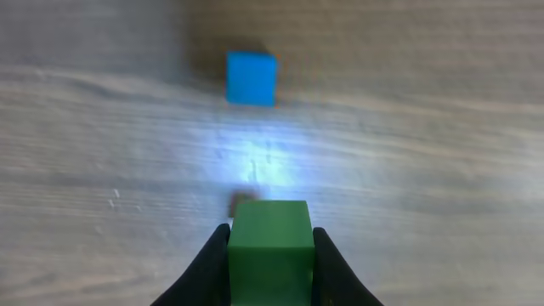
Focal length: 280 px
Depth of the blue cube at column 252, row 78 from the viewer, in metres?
Approx. 0.153 metres.
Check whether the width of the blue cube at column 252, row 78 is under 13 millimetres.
No.
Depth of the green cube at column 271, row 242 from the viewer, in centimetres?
Approx. 7.9 centimetres.
